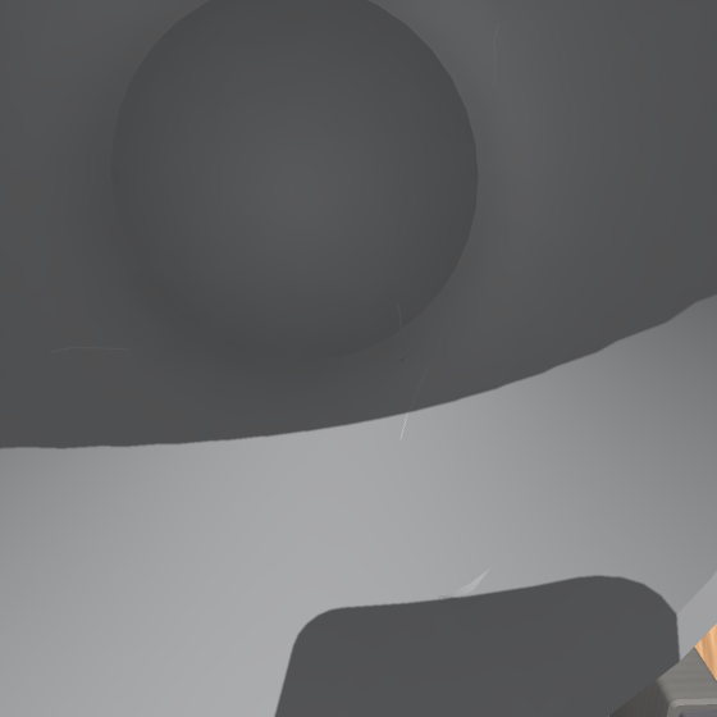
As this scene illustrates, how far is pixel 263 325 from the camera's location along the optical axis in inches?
5.44

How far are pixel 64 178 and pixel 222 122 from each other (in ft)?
0.11

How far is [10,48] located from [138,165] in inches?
1.97

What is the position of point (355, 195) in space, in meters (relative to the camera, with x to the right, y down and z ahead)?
(-0.001, -0.034, 0.129)

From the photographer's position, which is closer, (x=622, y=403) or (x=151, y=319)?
(x=622, y=403)

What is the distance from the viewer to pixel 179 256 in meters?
0.13

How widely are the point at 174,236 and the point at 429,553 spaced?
0.09 metres

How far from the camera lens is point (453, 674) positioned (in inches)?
2.14

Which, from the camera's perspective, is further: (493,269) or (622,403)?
(493,269)

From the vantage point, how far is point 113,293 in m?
0.12

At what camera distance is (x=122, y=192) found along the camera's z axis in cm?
12.7

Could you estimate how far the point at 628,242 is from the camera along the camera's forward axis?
6.1cm

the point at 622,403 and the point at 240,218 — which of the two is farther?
the point at 240,218

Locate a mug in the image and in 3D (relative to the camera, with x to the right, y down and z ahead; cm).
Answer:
(355,355), at (-0.1, -0.1, 13.9)

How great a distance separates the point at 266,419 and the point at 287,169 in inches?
2.03

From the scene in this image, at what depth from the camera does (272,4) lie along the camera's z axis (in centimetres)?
11.6

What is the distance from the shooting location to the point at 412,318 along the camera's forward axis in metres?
0.14

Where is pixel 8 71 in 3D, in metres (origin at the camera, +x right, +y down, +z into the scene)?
(-0.044, -0.036, 0.078)
